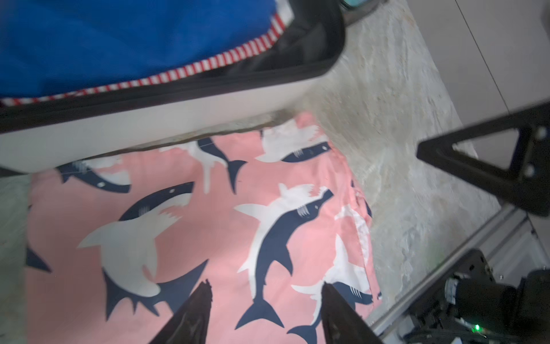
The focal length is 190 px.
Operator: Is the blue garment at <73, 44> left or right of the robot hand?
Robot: left
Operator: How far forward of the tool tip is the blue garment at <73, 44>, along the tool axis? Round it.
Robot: 10 centimeters
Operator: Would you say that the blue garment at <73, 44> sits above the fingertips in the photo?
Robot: yes
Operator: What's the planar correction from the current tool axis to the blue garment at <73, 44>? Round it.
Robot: left by 13 centimeters, then up by 11 centimeters
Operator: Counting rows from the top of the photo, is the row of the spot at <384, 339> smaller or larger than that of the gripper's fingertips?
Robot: larger
